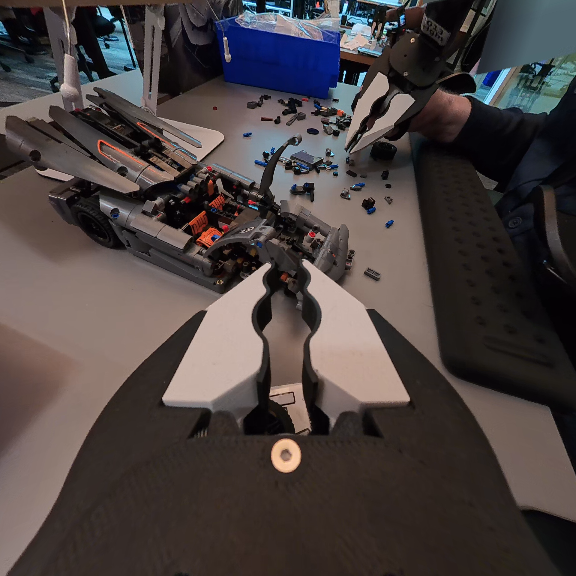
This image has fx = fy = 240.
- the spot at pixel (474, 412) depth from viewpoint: 17.8 centimeters
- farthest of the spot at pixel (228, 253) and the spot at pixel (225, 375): the spot at pixel (228, 253)
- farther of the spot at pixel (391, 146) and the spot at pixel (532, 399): the spot at pixel (391, 146)
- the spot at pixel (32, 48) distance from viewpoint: 268.2 centimeters
